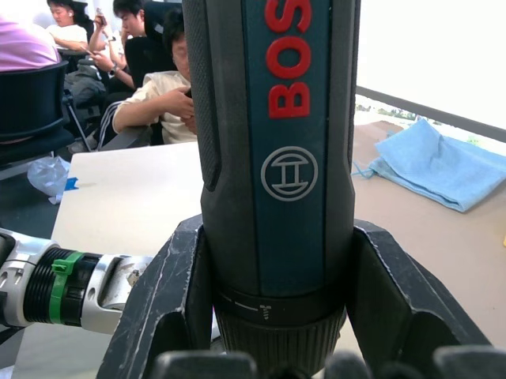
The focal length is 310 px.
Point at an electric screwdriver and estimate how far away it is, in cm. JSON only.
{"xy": [273, 88], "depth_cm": 5.9}
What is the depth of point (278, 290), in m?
0.072
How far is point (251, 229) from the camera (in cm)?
6.7
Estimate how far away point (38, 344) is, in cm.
27.3
